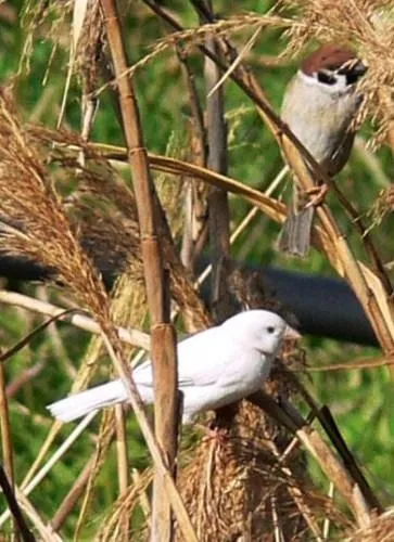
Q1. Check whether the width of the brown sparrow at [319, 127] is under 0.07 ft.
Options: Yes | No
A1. No

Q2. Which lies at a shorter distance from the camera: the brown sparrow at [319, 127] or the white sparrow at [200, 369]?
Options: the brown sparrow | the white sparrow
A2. the white sparrow

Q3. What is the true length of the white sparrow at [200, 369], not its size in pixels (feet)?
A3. 0.4 ft.

